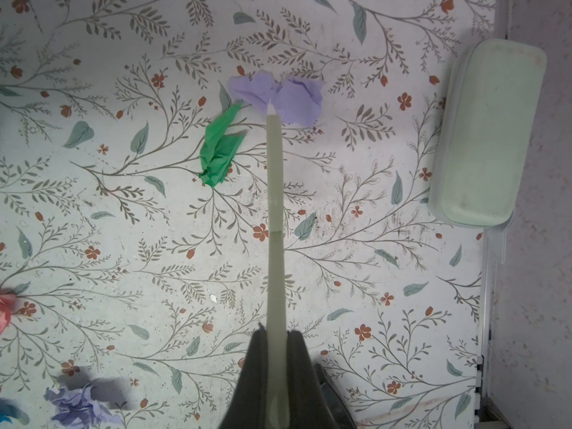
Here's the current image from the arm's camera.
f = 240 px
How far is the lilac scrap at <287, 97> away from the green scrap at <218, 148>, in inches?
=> 3.4 inches.
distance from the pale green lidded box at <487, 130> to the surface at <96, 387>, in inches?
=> 18.8 inches.
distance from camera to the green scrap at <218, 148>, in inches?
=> 9.7 inches.
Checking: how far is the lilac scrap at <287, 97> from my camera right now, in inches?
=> 9.4 inches.
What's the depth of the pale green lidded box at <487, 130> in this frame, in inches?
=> 9.1 inches.
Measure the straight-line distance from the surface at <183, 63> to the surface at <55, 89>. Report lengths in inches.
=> 5.1 inches.
